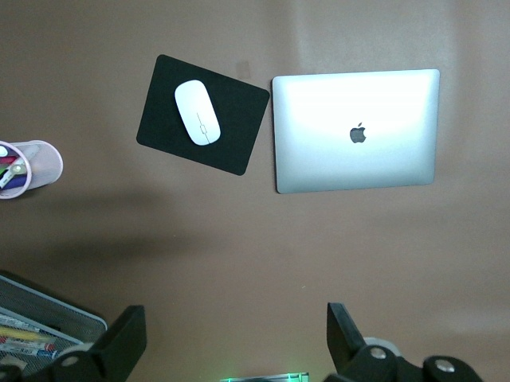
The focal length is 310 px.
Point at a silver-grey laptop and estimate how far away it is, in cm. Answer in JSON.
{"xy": [353, 130], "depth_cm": 56.5}
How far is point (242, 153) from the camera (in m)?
0.57
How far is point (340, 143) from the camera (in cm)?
56.9
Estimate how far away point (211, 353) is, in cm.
65.5
